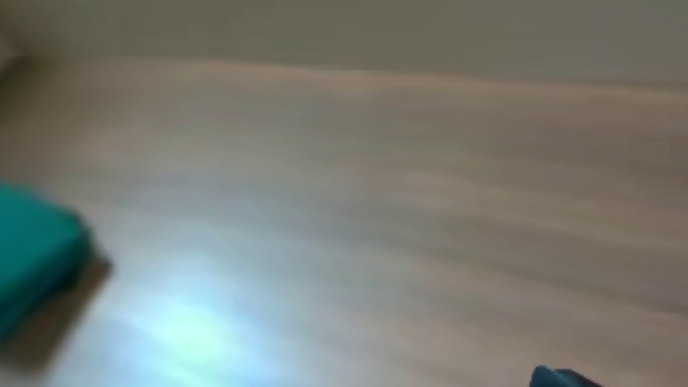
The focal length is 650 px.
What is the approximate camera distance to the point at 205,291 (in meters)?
0.625

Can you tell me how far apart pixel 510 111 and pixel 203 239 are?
0.335m

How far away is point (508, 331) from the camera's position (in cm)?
53.8

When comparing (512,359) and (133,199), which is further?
(133,199)

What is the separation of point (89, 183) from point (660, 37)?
621 millimetres

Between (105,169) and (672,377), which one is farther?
(105,169)

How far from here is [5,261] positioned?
1.985 ft

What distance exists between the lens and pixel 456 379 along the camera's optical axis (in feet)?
1.711

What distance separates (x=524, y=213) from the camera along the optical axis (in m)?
0.602

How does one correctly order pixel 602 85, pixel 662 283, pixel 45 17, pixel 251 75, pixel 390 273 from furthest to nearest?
pixel 45 17, pixel 251 75, pixel 602 85, pixel 390 273, pixel 662 283

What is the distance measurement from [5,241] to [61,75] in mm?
414

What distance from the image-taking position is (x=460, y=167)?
0.651 meters

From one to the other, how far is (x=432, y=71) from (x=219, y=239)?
29.8 centimetres

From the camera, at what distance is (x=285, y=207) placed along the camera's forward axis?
0.669 metres

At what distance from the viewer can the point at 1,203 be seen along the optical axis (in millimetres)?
659

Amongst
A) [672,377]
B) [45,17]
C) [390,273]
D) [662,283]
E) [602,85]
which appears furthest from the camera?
[45,17]

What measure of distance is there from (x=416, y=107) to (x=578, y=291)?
0.261 m

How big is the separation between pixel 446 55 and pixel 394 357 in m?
0.333

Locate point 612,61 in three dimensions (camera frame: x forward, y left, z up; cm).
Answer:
(65.0, -24.5, 12.4)

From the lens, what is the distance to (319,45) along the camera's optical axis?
764mm

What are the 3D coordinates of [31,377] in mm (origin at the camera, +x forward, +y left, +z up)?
(608, 308, -184)

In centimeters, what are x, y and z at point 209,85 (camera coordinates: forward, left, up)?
(83.6, 17.7, 14.3)

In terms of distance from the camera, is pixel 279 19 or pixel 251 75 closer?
pixel 279 19
